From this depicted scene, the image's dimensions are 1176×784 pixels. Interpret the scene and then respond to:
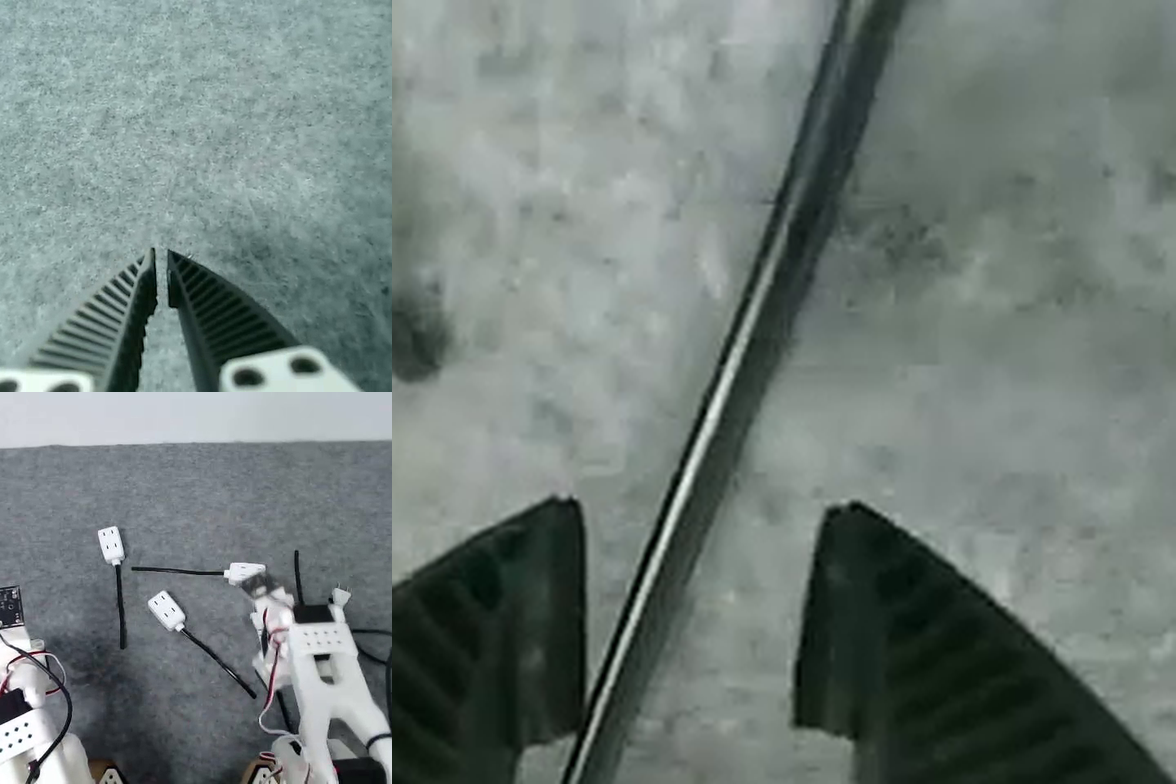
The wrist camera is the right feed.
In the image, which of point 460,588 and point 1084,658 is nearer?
point 460,588

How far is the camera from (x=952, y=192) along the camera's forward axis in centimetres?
14.4

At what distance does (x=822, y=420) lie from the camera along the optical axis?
158mm

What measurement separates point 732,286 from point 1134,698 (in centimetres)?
7.1

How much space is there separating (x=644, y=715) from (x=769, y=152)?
74 millimetres

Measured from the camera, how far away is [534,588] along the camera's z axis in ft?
0.387

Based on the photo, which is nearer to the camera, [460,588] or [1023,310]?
[460,588]

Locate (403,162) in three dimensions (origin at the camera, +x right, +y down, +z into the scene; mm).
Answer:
(-36, -22, 141)

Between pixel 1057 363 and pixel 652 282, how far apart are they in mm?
41

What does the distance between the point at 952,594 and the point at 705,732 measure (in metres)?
0.073

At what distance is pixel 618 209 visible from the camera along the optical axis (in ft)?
0.475

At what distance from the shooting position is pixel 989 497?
164mm

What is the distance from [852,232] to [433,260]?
41 millimetres

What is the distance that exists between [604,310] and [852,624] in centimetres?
4.8

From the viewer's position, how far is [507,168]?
142 mm

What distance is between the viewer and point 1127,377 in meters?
0.156

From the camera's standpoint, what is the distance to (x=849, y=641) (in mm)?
116

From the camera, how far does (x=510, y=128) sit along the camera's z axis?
0.458 feet

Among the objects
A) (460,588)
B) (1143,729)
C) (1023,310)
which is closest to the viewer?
(460,588)

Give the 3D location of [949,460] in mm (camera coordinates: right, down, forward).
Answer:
(17, 7, 161)

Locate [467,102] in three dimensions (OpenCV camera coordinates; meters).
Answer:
(-0.029, -0.027, 0.138)

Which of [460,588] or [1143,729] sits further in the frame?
[1143,729]

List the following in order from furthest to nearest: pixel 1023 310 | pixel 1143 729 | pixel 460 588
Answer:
pixel 1143 729, pixel 1023 310, pixel 460 588
